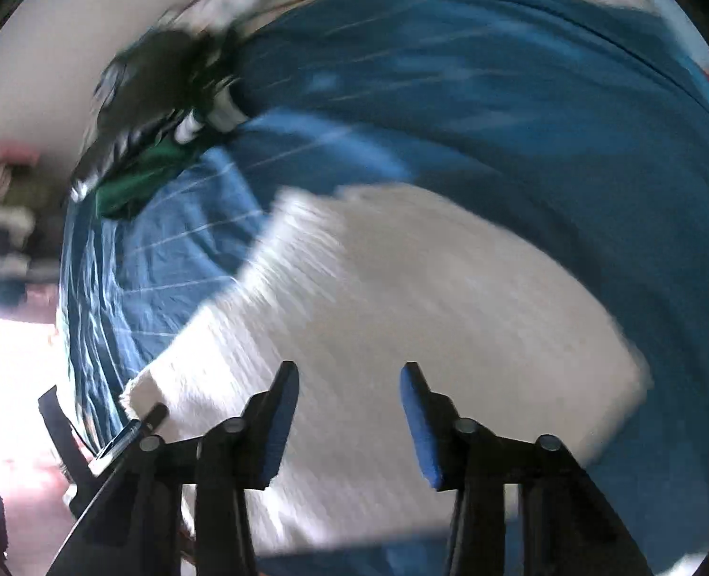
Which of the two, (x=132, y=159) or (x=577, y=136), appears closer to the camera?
(x=577, y=136)

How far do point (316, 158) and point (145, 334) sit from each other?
364 millimetres

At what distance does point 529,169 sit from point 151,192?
0.477m

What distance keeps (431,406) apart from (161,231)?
0.432 meters

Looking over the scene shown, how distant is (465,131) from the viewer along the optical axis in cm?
22.3

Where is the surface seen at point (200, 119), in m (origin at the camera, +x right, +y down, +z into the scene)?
(-0.186, -0.206, 0.279)

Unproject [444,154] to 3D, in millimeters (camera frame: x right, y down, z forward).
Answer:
(79, -116, 229)

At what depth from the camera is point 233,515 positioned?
44 mm

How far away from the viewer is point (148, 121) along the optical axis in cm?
24.8

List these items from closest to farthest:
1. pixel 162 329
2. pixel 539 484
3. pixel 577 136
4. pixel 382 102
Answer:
pixel 539 484 → pixel 577 136 → pixel 382 102 → pixel 162 329

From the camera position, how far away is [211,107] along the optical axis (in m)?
0.279

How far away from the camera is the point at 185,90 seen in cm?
25.4

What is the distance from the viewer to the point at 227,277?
1.009 feet

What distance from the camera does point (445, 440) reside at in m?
0.073

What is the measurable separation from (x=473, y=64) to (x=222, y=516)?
362mm

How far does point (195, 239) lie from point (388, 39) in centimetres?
34.7

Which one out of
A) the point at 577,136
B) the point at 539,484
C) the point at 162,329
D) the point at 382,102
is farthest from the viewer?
the point at 162,329

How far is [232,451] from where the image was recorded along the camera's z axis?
65mm

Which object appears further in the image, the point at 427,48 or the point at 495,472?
the point at 427,48

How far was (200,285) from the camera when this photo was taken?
1.066 feet

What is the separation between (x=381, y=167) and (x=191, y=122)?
0.807 ft

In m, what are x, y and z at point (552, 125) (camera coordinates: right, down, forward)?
(0.179, -0.147, 0.190)

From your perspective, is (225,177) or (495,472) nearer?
(495,472)
